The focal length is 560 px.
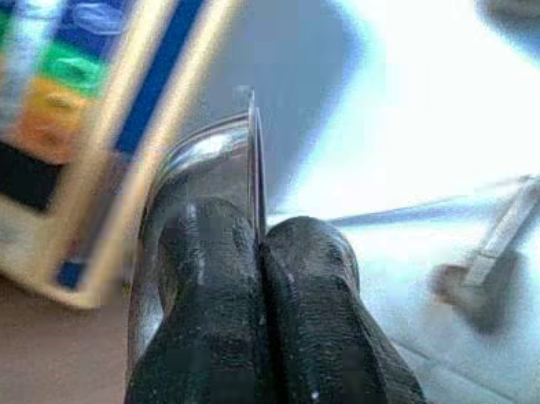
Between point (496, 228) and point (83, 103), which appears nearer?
point (83, 103)

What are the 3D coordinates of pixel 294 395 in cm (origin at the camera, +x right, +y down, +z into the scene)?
(0.3, 2.1, 6.1)

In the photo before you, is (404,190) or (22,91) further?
(404,190)

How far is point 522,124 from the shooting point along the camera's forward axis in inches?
18.05

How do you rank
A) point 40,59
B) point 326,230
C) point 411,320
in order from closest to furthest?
point 326,230 → point 40,59 → point 411,320

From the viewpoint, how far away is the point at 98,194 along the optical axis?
0.292 m

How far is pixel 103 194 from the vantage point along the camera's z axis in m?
0.293

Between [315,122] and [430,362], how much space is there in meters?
0.243

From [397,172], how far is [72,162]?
0.903 ft

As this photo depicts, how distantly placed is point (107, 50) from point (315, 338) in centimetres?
24.2

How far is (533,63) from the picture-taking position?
448 millimetres

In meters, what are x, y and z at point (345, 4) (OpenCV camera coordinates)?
(0.057, -0.151, 0.433)

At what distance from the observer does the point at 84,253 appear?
30.2cm

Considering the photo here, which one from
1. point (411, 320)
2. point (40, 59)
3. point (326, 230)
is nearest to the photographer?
point (326, 230)

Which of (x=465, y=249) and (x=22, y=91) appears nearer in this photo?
(x=22, y=91)

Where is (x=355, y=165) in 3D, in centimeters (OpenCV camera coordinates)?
(6.8, -2.9, 46.2)

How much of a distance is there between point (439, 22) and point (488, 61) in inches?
1.95

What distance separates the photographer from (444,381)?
0.517 metres

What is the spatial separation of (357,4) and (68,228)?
0.919 feet

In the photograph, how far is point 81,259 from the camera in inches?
11.90

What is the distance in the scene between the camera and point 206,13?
27.2 cm

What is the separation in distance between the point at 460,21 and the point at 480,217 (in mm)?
159

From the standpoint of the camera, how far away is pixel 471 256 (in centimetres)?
48.6
